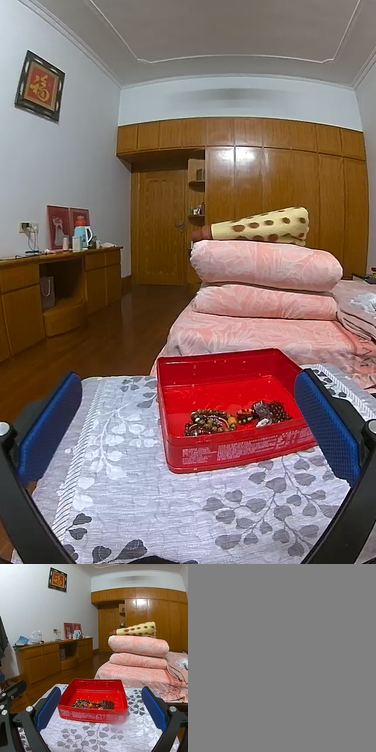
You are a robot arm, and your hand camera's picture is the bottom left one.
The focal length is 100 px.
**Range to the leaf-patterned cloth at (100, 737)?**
about 24.3 centimetres

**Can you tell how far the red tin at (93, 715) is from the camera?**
about 29.7 centimetres

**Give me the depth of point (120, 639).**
about 101.2 centimetres

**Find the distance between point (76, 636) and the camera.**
about 248.6 centimetres

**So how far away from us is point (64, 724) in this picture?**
about 29.7 centimetres

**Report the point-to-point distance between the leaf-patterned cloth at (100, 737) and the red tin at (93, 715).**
about 8.0 centimetres

